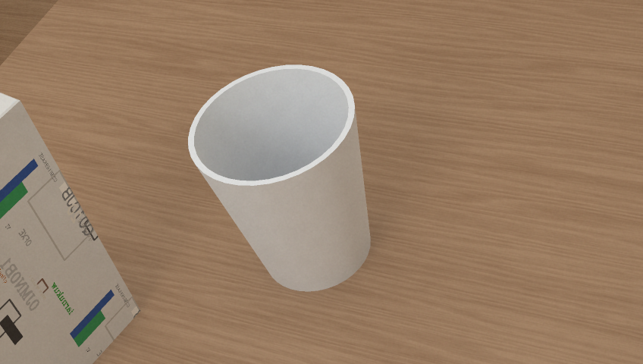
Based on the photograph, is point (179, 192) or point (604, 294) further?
point (179, 192)

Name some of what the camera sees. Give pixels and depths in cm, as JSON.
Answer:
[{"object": "cup", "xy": [279, 139], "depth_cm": 59.8}]

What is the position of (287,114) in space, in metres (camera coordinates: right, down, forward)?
(-0.017, -0.035, 0.589)

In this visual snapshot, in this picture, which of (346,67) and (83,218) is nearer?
(83,218)

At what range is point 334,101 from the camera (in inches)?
22.33

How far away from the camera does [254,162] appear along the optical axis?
23.53 inches

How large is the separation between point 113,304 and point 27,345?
5.4 cm

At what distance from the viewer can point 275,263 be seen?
1.892 feet

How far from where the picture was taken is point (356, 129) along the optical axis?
546 mm

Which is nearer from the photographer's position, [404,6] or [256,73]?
[256,73]

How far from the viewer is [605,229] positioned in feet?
1.882

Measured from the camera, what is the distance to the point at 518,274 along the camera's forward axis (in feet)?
1.862

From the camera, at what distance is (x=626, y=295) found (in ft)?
1.782

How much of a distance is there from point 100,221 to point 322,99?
0.171 metres

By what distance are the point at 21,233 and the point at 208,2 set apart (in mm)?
310

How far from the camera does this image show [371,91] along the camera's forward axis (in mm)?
688

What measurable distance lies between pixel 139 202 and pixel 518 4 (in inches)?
10.31

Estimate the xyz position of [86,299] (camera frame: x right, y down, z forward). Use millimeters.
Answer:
(-117, 59, 575)
